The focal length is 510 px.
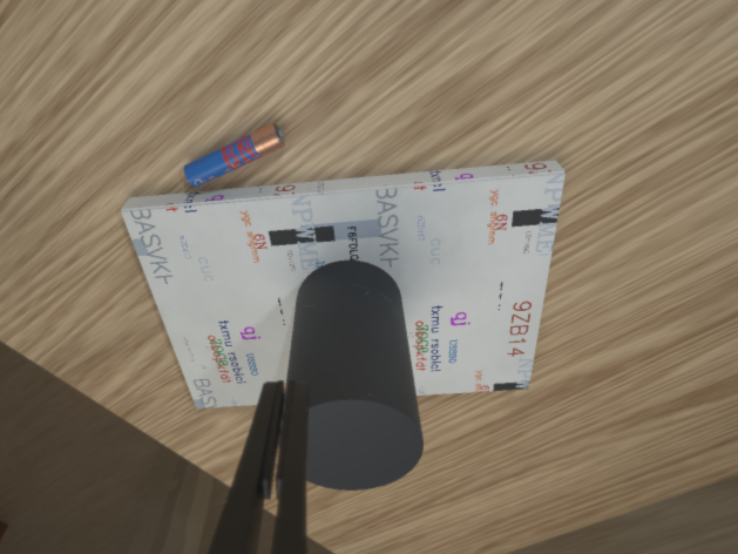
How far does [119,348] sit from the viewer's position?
27.8cm

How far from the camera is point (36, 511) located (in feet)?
6.640

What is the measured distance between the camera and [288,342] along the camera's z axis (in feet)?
0.867

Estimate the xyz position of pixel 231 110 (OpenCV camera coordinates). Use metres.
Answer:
(-0.057, -0.068, 0.206)

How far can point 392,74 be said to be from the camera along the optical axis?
20.2 cm

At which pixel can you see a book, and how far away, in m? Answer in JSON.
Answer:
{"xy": [397, 224], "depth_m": 0.227}

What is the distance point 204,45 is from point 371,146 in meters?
0.076

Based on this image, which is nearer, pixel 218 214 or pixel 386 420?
pixel 386 420

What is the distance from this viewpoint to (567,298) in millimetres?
270

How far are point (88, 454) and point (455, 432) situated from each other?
193.3 centimetres

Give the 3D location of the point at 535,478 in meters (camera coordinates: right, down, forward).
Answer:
(0.115, 0.139, 0.362)

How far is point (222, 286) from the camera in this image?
242mm

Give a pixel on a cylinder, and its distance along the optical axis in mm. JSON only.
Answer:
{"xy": [354, 377], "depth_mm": 176}

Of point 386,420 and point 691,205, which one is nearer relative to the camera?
point 386,420

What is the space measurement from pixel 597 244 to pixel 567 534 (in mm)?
507

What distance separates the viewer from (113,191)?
0.735ft

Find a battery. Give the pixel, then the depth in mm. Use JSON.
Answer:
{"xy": [235, 155], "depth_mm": 206}

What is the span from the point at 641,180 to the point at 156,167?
21.4 centimetres

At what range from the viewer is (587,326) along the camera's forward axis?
0.926 ft
